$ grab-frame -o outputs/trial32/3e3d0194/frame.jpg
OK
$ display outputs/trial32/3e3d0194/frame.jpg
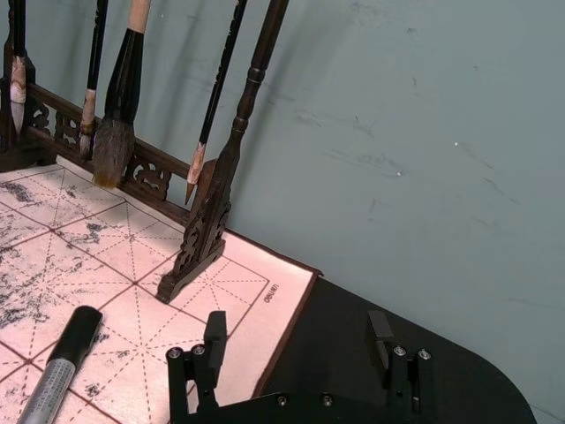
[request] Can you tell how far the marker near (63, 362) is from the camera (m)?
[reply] 0.220
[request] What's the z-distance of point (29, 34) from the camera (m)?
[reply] 0.456
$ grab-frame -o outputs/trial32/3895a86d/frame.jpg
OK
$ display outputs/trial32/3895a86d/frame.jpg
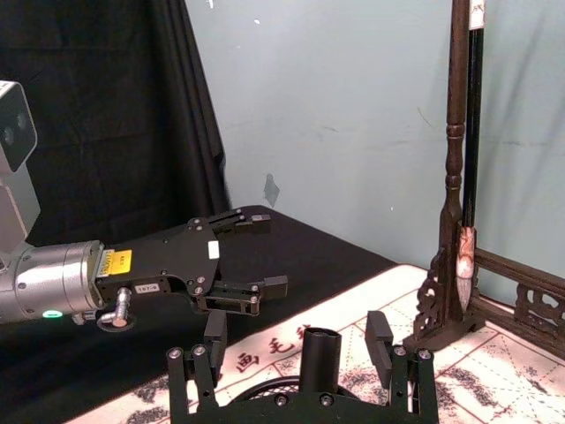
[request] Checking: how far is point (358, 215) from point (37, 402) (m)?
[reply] 0.454
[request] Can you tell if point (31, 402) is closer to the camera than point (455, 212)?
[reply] No.
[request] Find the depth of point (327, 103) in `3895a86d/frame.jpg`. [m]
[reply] 0.527
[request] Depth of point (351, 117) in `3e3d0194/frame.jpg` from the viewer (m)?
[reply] 0.374
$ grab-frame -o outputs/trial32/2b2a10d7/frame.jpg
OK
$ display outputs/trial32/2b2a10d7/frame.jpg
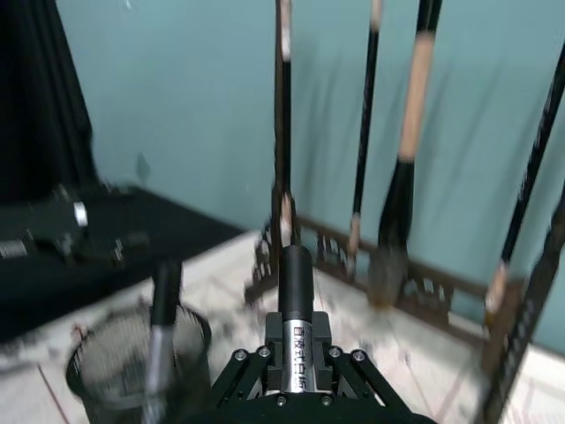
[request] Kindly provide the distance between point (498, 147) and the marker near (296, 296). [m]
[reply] 0.288
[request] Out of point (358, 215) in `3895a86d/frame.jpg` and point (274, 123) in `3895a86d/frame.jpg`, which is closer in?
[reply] point (358, 215) in `3895a86d/frame.jpg`
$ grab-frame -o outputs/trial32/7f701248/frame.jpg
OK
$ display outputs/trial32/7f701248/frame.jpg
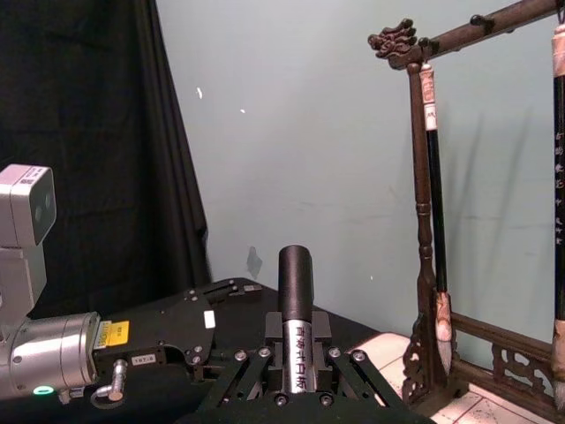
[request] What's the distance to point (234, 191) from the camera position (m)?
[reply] 0.773
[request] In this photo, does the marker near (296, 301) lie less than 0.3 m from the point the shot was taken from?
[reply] Yes.
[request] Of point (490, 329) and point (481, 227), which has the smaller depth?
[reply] point (490, 329)
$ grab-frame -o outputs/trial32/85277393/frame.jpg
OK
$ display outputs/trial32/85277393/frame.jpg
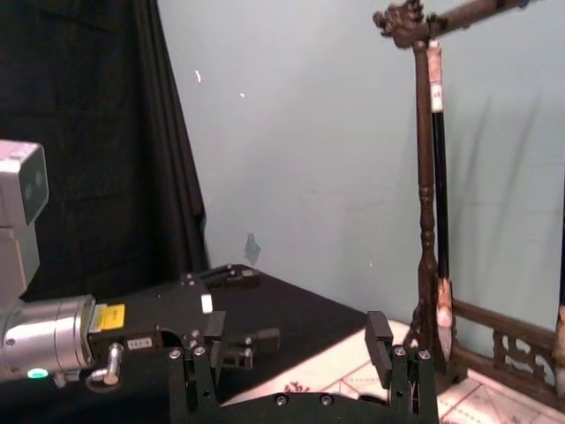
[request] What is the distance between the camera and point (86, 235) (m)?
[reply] 0.778
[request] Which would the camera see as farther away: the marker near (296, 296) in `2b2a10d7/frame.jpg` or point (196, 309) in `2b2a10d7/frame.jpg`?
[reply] point (196, 309) in `2b2a10d7/frame.jpg`
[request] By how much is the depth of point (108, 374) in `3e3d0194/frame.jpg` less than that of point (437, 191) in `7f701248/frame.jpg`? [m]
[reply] 0.059
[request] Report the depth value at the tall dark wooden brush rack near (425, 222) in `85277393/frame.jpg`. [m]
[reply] 0.313
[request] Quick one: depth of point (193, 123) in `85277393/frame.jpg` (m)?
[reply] 0.849
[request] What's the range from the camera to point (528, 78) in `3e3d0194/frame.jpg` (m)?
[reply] 0.316
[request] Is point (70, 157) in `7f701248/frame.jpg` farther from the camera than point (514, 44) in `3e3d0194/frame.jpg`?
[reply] Yes.
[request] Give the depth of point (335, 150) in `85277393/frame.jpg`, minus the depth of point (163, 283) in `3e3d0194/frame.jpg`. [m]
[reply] 0.214
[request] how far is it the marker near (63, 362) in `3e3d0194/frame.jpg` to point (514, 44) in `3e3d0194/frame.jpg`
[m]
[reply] 0.441
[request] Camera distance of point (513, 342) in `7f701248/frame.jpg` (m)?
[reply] 0.276
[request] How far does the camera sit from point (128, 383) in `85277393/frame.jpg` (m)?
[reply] 0.392
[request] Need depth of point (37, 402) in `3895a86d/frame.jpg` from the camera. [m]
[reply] 0.335
